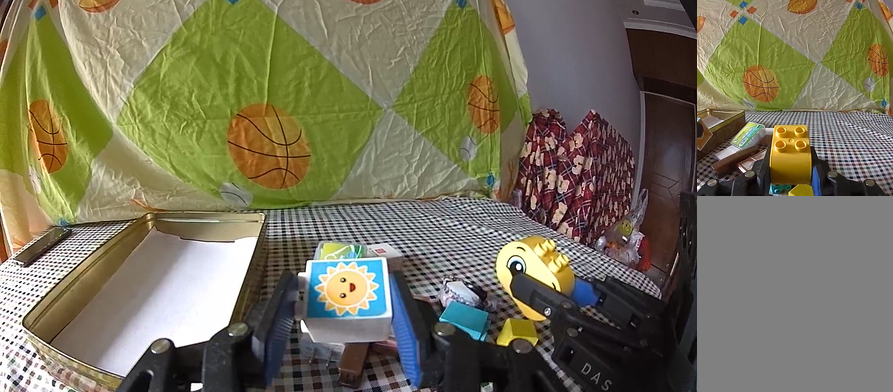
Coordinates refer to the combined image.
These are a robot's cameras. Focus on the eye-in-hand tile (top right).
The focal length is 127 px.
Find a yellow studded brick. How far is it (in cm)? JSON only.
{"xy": [791, 152], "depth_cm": 9.3}
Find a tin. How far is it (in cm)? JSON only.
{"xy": [714, 140], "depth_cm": 25.7}
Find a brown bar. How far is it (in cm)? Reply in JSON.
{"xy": [735, 162], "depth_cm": 19.6}
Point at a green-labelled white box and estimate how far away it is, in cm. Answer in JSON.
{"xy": [749, 135], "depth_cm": 25.5}
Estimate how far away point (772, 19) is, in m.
0.417
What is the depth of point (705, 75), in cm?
50.5
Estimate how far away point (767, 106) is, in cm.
54.7
